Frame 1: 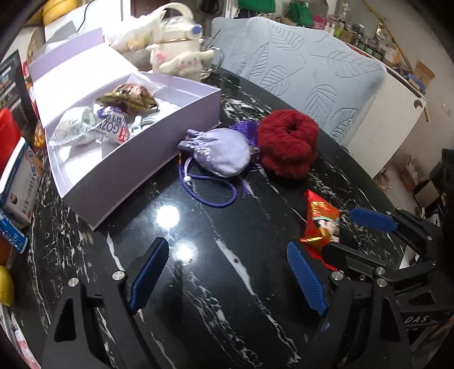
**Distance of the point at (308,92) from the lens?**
364 mm.

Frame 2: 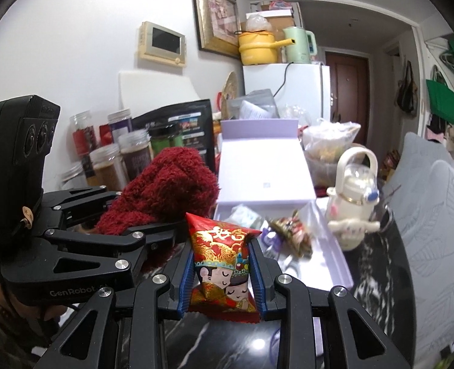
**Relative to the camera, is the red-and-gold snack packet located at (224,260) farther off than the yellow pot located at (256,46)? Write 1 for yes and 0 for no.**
0

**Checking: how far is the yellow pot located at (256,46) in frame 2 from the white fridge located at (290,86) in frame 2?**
295 mm.

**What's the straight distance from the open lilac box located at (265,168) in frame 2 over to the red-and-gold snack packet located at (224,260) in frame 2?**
375 mm.

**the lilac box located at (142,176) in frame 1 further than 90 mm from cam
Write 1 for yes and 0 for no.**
1

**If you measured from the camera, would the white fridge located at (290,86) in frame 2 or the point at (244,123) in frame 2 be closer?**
The point at (244,123) in frame 2.

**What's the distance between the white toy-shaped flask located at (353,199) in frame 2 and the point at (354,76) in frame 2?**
3851 mm.

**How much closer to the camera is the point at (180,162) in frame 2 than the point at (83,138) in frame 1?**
60 mm.

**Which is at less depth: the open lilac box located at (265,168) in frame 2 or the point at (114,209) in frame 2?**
The point at (114,209) in frame 2.

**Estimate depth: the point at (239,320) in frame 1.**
112 mm.

